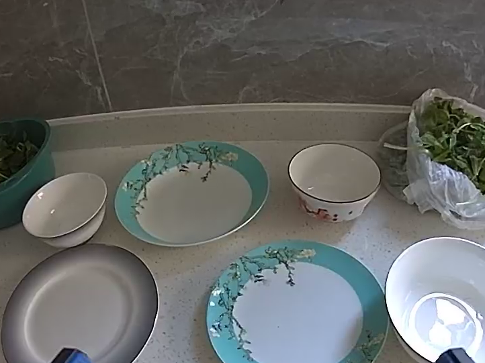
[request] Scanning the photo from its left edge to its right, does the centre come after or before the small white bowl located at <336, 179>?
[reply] before
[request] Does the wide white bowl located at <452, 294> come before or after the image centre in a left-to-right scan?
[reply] after
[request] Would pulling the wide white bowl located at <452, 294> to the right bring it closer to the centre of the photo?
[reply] no
